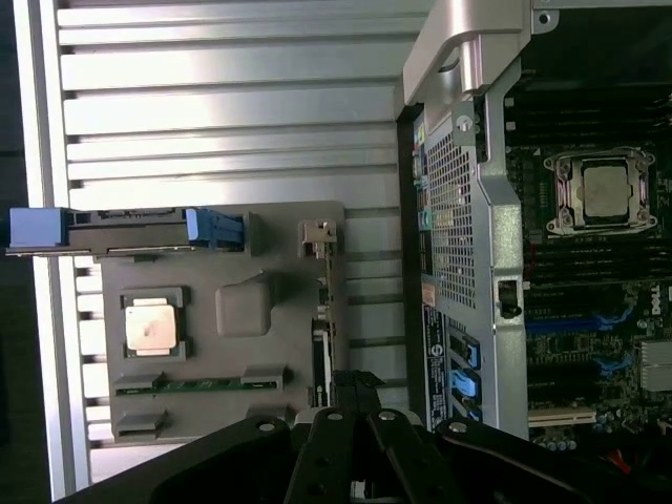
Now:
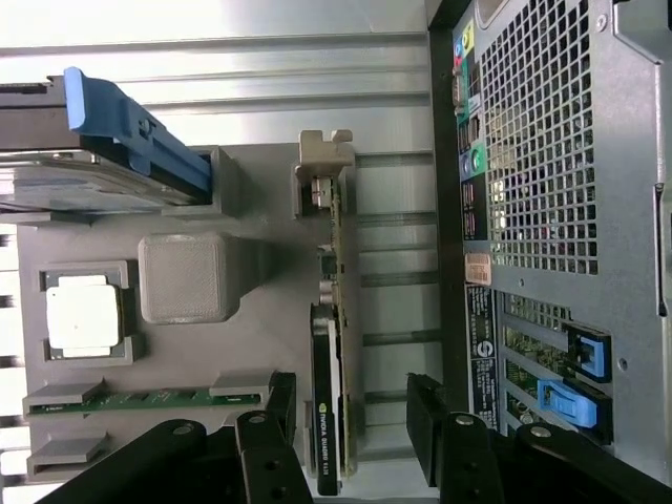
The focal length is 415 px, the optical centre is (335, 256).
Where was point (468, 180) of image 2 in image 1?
[423, 231]
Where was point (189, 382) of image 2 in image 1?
[224, 374]
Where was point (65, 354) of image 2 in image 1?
[138, 353]
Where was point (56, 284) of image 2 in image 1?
[131, 304]
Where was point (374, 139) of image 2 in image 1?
[358, 197]
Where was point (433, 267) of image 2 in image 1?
[400, 290]
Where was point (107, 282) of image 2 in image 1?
[168, 303]
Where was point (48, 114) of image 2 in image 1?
[172, 227]
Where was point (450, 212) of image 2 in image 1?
[411, 253]
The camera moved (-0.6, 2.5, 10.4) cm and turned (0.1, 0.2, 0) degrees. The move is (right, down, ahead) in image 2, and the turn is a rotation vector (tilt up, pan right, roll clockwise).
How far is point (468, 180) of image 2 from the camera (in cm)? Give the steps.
Match in image 1: (423, 231)
Lens distortion: small
With the camera's turn undone = (423, 231) rotated by (-0.1, -0.2, 0) degrees = (421, 232)
Shift in y = 232 - 180 = 52 px
Pixels from centre = 232 - 256 = -24 px
Depth = (focal length × move down - pixels from centre × move ahead) / shift = (415 × 2.5 - (-24) × 10.4) / 52 = (1037.5 - (-249.6)) / 52 = 1287.1 / 52 = 24.8 cm
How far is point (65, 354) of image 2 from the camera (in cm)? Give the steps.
Match in image 1: (138, 353)
Lens distortion: small
With the camera's turn undone = (138, 353) rotated by (-0.1, -0.2, 0) degrees = (136, 354)
Shift in x = 136 - 65 = 71 px
Pixels from centre = 136 - 335 = -199 px
Depth = (focal length × move right - pixels from centre × move ahead) / shift = (415 × (-0.6) - (-199) × 10.4) / 71 = (-249 - (-2069.6)) / 71 = 1820.6 / 71 = 25.6 cm
